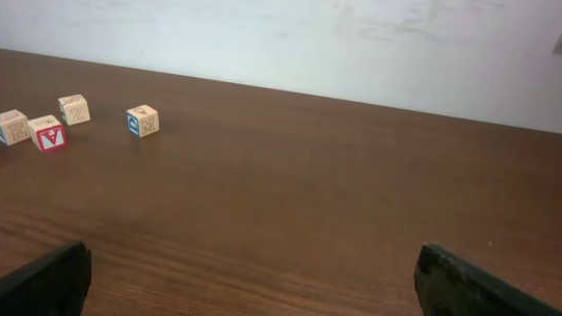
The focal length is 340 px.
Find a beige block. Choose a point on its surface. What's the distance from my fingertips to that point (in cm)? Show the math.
Where the fingertips would meet: at (250, 259), depth ≈ 9.5 cm
Beige block: at (73, 104), depth ≈ 45.4 cm
Ahead = object depth - fingertip depth = 45.4 - 9.5 = 35.9 cm
Right of the fingertips ≈ -24.1 cm
Down from the fingertips ≈ -7.7 cm
Distance = √(ahead² + right² + down²) = √(35.9² + (-24.1)² + (-7.7)²) = 43.9 cm
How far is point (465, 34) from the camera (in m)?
0.53
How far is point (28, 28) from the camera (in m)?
0.68
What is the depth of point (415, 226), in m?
0.35
